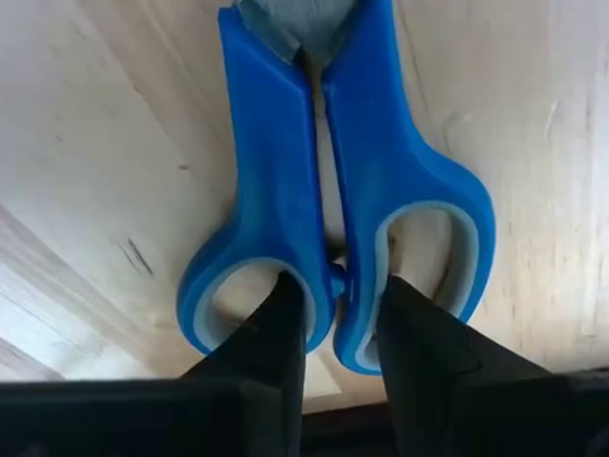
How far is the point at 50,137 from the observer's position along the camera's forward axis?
76 mm

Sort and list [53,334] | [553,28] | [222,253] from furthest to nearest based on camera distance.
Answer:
[53,334] > [222,253] > [553,28]

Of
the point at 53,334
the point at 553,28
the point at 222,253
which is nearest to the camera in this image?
the point at 553,28

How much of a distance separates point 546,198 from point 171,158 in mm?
76

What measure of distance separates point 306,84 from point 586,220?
6.9cm

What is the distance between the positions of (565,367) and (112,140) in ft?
0.475

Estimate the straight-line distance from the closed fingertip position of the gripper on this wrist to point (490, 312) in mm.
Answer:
40

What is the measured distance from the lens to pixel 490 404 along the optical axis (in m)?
0.055

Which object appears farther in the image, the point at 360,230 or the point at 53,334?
the point at 53,334

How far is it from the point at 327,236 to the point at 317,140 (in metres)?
0.024

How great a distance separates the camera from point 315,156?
0.243ft

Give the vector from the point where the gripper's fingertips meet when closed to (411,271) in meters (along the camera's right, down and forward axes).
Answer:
(0.015, -0.007, -0.008)

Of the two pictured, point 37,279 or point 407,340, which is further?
point 37,279

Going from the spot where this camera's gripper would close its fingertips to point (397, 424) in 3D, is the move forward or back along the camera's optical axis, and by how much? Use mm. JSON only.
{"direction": "back", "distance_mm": 19}

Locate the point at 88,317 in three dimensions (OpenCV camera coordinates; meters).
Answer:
(-0.060, 0.025, 0.114)

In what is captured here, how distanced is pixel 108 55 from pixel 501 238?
3.40 inches

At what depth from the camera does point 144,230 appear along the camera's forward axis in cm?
9.2

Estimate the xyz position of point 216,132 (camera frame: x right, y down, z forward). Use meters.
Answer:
(-0.016, -0.018, 0.076)

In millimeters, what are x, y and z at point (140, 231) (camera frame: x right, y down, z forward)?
(-37, 1, 92)

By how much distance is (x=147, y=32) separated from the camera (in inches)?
2.51

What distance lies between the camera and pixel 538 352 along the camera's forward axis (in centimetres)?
12.6

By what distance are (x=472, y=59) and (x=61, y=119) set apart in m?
0.072

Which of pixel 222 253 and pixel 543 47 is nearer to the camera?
pixel 543 47

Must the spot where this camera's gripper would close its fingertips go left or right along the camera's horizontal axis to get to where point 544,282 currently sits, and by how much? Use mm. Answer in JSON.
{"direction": "right", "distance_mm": 49}

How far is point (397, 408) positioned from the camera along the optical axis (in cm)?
8.9

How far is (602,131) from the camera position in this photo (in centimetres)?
7.5

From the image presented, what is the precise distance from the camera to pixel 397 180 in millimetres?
76
